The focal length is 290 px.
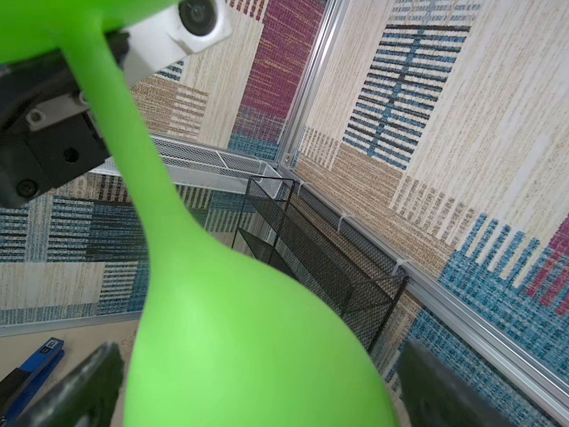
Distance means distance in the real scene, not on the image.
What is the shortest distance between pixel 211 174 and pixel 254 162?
133 millimetres

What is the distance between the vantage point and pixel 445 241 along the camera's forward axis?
18.37 inches

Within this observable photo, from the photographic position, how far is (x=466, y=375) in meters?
0.449

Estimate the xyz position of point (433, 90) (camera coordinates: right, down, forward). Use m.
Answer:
(0.235, -0.185, 0.479)

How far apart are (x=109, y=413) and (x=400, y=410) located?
1.821 ft

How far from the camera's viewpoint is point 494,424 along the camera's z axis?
7.0 centimetres

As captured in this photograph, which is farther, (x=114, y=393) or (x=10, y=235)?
(x=10, y=235)

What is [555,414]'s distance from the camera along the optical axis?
0.343m

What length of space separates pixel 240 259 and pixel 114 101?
4.3 cm

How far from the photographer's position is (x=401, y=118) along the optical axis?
1.705ft

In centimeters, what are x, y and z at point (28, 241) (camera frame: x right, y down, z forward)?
(-50.1, 5.1, 53.5)

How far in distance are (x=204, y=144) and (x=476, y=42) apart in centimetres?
50.6

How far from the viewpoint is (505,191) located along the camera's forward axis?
0.407 m

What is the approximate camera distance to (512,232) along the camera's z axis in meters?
0.404

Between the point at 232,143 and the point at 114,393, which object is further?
the point at 232,143

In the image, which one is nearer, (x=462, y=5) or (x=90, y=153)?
(x=90, y=153)

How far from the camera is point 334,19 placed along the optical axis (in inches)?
25.22
